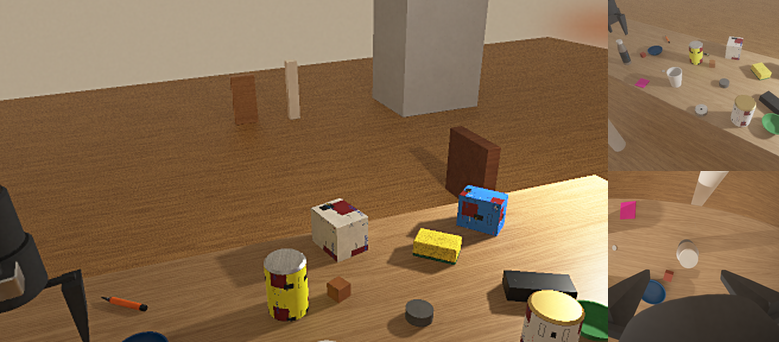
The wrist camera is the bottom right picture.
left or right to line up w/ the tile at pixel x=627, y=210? left
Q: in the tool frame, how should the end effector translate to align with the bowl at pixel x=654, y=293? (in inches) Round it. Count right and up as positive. (-4, -5)
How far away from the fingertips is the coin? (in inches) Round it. 11
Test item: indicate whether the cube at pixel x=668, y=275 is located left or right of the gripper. left
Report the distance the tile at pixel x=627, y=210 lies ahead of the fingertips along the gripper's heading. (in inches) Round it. 7
